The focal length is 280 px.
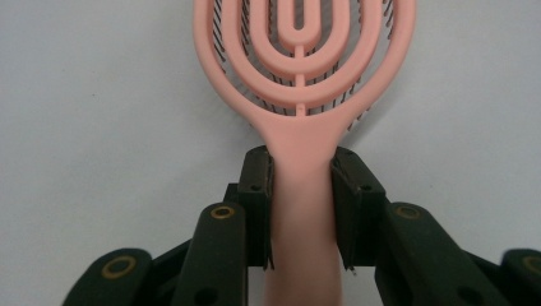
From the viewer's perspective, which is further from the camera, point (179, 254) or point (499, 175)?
point (499, 175)

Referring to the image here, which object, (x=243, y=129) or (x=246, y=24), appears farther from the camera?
(x=243, y=129)

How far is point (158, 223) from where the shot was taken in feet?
0.367

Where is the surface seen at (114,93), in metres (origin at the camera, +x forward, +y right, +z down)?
(0.125, -0.071, -0.027)

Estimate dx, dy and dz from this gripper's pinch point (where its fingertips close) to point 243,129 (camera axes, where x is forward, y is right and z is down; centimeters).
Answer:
(0.6, -2.2, -1.8)

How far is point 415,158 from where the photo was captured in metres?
0.115

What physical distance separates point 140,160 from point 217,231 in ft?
0.242

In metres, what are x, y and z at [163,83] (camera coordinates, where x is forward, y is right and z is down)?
(0.125, -0.048, -0.032)

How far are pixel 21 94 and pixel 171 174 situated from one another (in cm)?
8.1

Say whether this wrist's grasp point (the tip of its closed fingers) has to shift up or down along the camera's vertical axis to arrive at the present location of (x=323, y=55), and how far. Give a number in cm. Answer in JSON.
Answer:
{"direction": "up", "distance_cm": 3.5}

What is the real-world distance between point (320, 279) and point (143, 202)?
7.8 cm

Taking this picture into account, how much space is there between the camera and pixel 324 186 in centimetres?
7.9

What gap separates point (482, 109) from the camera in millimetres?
119

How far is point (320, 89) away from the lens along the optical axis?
7.9 cm

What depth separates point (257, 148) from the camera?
0.090 m

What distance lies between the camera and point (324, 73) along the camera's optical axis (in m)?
0.084

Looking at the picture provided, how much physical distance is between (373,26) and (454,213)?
0.269ft

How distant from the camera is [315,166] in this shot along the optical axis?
3.18 inches

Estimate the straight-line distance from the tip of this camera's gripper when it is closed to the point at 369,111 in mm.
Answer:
42

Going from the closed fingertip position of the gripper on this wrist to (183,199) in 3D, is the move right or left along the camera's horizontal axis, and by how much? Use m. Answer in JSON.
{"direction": "left", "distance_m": 0.046}

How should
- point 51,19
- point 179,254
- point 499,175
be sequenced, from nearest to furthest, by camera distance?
point 179,254
point 499,175
point 51,19

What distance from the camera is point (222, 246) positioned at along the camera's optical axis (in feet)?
0.183

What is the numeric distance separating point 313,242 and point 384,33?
92mm

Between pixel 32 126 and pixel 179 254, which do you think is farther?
pixel 32 126

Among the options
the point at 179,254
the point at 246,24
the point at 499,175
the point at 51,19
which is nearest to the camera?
the point at 179,254

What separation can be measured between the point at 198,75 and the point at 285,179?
7.2cm

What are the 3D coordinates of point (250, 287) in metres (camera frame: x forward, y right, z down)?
(0.090, -0.007, 0.044)
